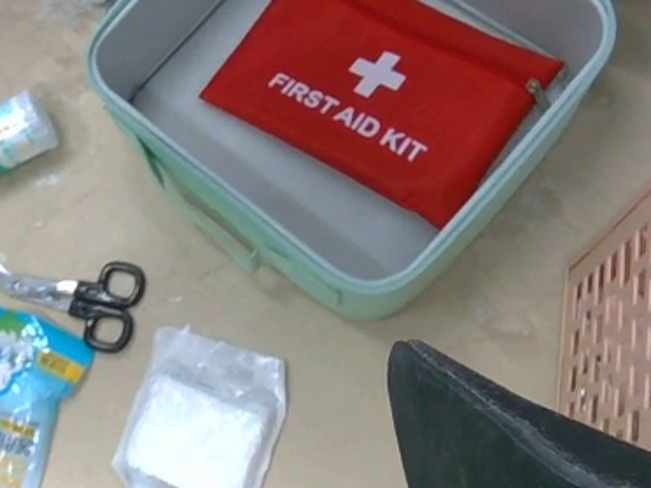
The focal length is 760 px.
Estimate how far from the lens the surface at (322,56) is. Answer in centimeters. 52.3 centimeters
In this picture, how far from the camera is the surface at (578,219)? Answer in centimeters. 50.8 centimeters
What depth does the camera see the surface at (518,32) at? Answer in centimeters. 53.0 centimeters
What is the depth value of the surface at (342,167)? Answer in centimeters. 49.6 centimeters
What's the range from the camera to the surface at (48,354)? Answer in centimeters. 47.7 centimeters
